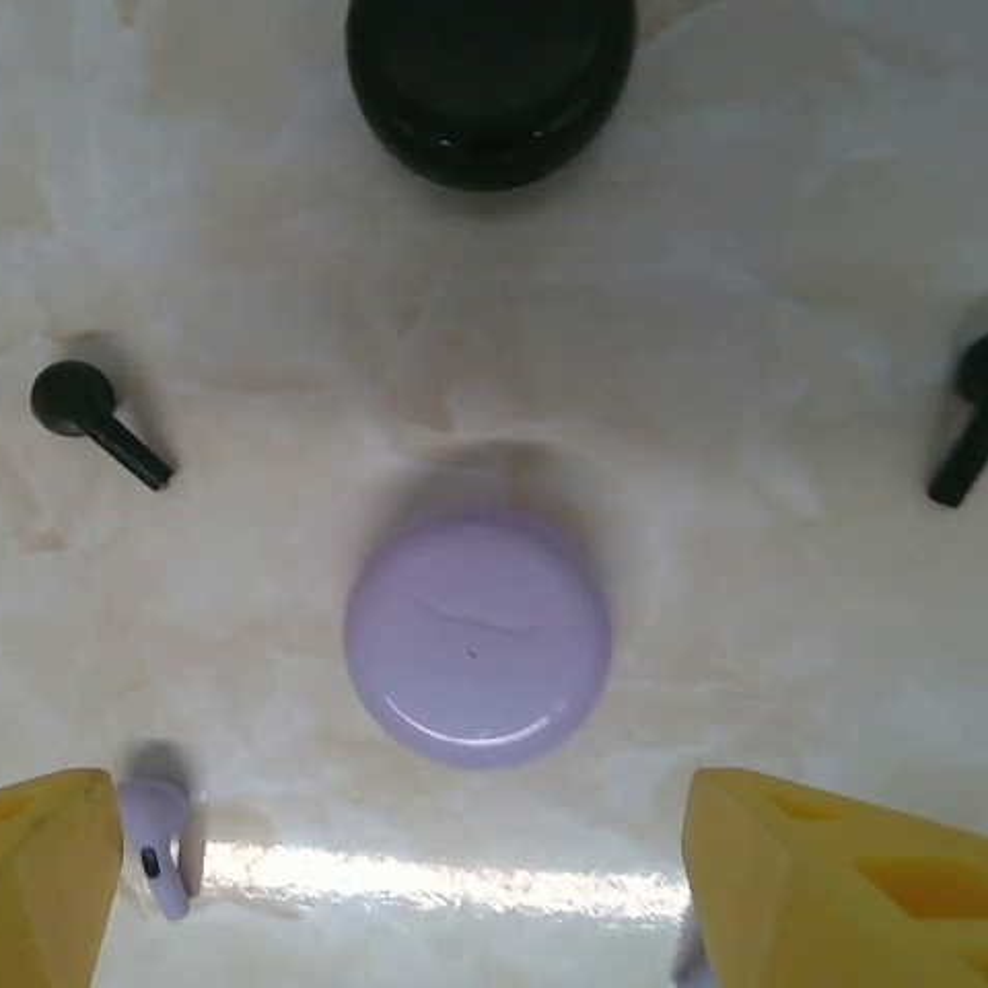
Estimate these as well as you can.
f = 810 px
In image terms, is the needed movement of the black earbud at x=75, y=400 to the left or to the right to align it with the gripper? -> right
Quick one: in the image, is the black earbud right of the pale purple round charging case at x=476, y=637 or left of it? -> left
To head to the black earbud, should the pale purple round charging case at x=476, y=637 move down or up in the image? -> up
